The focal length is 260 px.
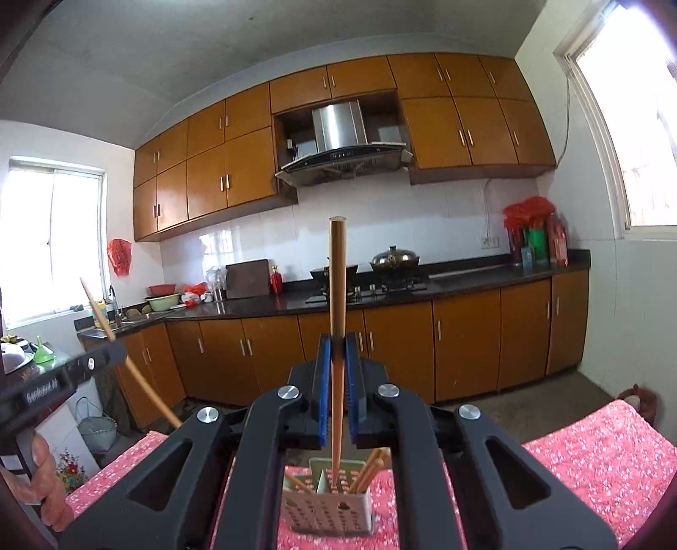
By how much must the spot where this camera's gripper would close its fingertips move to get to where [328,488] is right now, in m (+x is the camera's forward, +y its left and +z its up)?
(0.133, 0.014, -0.249)

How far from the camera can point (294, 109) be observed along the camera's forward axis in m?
1.558

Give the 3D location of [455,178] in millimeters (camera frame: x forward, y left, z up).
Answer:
(1677, -851, 700)

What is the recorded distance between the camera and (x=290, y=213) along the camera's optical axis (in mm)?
2007

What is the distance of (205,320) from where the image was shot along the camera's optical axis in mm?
1590

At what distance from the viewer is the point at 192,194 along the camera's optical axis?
175.0 cm

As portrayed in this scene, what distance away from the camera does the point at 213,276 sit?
2.023 m

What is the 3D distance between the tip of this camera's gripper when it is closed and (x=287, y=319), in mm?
1390

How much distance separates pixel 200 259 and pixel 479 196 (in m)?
2.463

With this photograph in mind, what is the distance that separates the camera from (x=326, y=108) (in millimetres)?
1553

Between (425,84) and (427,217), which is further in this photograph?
(427,217)

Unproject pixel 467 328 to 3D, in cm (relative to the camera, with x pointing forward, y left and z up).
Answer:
(129.9, -71.4, -29.6)

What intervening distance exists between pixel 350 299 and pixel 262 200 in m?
0.913

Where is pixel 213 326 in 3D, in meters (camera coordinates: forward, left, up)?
(1.580, 0.830, -0.346)

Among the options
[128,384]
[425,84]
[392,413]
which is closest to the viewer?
[392,413]

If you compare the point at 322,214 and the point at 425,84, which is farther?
the point at 322,214

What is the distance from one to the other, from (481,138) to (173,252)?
9.360 ft

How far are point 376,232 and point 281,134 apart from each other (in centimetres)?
103.6

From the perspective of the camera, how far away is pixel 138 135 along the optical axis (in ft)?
6.056

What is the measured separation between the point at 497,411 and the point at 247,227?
7.462 feet

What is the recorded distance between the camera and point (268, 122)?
5.199 feet

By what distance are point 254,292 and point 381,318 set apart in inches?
43.96

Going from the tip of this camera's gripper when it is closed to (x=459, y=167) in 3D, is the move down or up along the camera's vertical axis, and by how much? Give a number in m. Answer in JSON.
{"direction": "up", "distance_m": 0.712}

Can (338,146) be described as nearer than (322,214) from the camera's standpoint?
Yes

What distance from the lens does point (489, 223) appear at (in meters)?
1.726

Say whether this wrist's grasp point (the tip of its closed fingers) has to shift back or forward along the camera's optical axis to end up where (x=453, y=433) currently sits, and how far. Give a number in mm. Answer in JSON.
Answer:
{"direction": "back", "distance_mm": 70}

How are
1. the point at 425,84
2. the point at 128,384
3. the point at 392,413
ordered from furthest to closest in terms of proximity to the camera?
the point at 425,84
the point at 128,384
the point at 392,413
